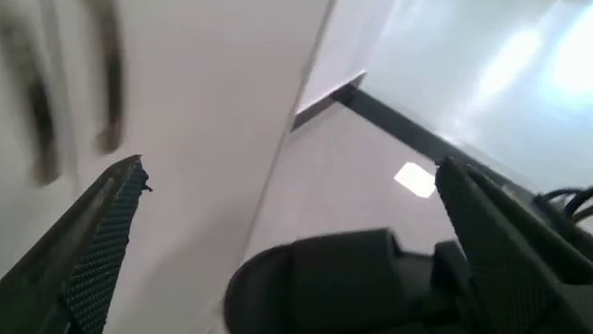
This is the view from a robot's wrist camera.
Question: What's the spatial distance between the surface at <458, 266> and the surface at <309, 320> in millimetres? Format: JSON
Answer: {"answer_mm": 110}

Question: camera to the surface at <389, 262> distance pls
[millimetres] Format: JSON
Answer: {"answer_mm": 278}

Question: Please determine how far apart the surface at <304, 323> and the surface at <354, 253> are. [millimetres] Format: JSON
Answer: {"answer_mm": 63}

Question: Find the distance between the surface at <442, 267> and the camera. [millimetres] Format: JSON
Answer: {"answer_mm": 287}

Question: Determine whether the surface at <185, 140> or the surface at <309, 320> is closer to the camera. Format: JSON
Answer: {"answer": "surface at <309, 320>"}

